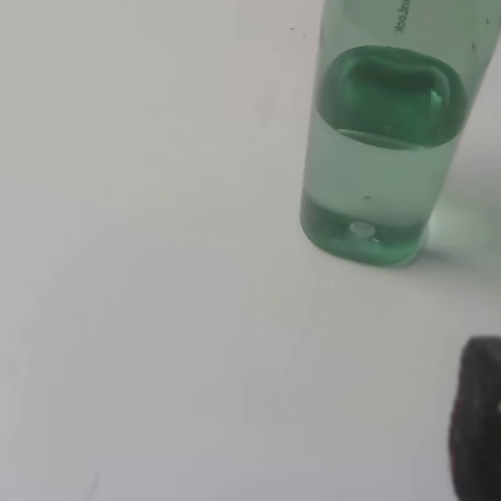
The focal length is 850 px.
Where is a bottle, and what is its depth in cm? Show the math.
Position in the image: (396, 80)
Endpoints: (324, 17), (490, 59)
Apparent size = sqrt((490 - 324)**2 + (59 - 17)**2) = 171 px
Actual size ~ 6.4 cm
Distance = focal length * actual size / apparent size = 850 * 6.4 / 171 = 31.8 cm
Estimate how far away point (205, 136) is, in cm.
49.0
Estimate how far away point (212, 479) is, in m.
0.365
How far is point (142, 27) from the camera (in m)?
0.553
